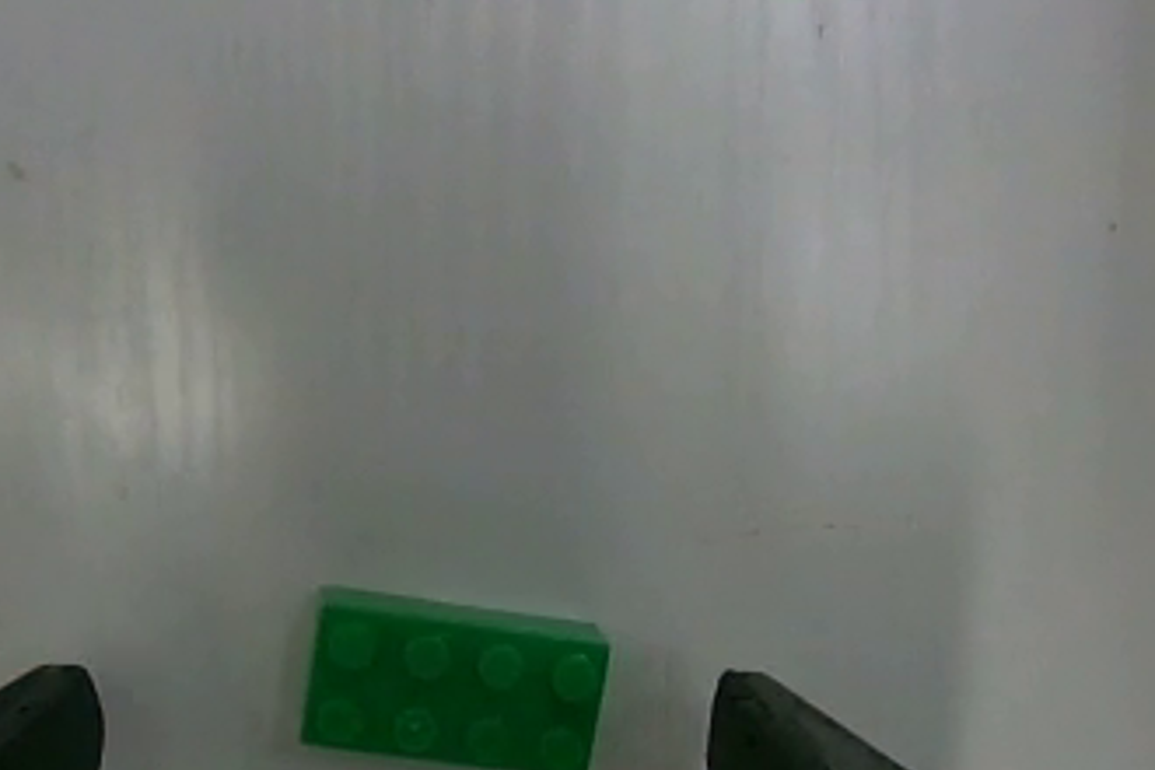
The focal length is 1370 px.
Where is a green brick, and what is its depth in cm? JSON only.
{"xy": [414, 677], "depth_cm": 14.5}
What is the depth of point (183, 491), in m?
0.148
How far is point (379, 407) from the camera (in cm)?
14.8
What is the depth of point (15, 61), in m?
0.139
